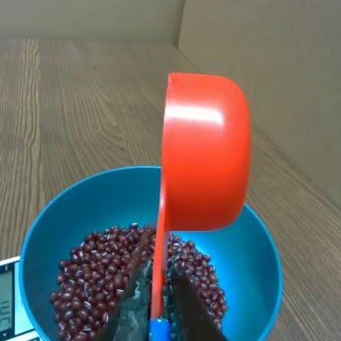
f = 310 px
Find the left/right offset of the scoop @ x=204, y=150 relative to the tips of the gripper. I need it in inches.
0.4 in right
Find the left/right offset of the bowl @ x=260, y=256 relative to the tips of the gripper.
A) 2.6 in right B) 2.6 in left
A
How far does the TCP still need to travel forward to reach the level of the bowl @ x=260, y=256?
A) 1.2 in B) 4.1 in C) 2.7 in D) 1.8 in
B
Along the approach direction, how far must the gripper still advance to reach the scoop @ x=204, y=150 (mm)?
15 mm
